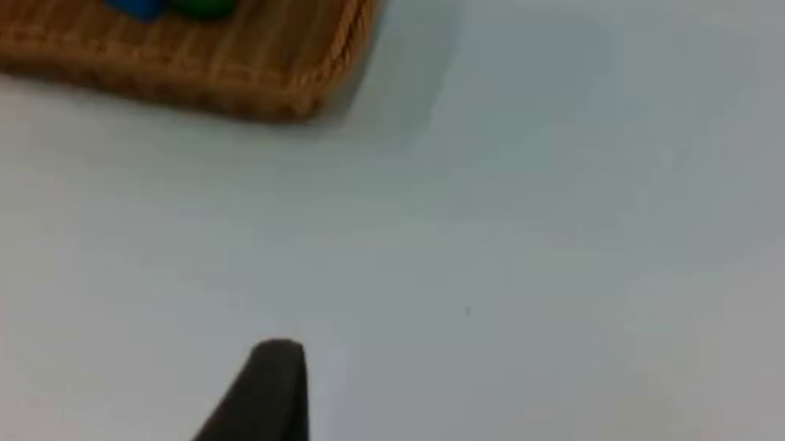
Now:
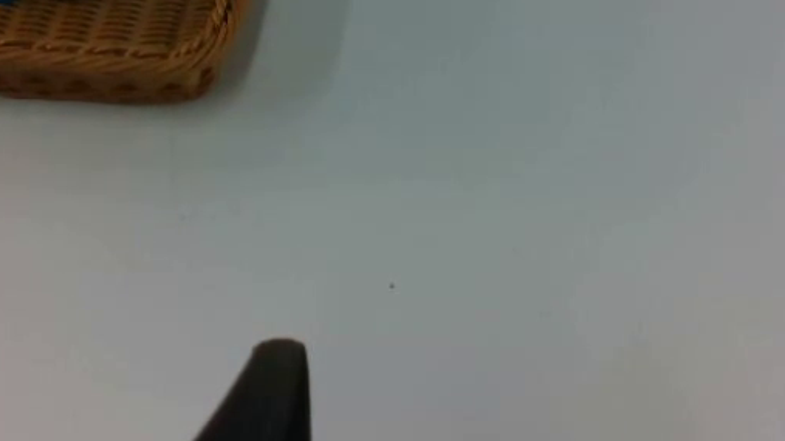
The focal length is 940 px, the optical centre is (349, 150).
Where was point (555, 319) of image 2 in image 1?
[617, 364]
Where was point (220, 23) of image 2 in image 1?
[337, 60]
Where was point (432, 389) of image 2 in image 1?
[497, 411]
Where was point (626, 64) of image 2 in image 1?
[706, 139]
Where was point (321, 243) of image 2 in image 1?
[406, 268]
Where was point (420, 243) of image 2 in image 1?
[497, 279]
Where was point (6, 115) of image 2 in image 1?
[136, 120]
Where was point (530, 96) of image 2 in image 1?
[612, 159]
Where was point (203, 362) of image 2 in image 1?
hidden
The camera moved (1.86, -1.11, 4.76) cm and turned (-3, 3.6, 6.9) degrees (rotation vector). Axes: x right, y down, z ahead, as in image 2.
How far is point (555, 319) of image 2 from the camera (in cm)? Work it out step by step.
In image 1: (617, 364)
Lens distortion: small
Without the rotation = (617, 364) rotated by (3, -3.6, -6.9) degrees = (572, 281)
Shift in y = 281 − 319 = -38 px
Pixels from centre = 281 − 150 = 131 px
Depth = (focal length × move down − pixels from centre × move ahead) / shift = (940 × (-1.11) − 131 × 4.76) / (-38) = (-1043.4 − 623.56) / (-38) = -1666.96 / (-38) = 43.9 cm
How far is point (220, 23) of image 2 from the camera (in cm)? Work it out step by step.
In image 1: (337, 60)
Lens distortion: small
Without the rotation = (337, 60) rotated by (3, -3.6, -6.9) degrees = (264, 15)
Shift in x = 264 − 220 = 44 px
Pixels from centre = 264 − 349 = -85 px
Depth = (focal length × move right − pixels from centre × move ahead) / shift = (940 × 1.86 − (-85) × 4.76) / 44 = (1748.4 − (-404.6)) / 44 = 2153 / 44 = 48.9 cm
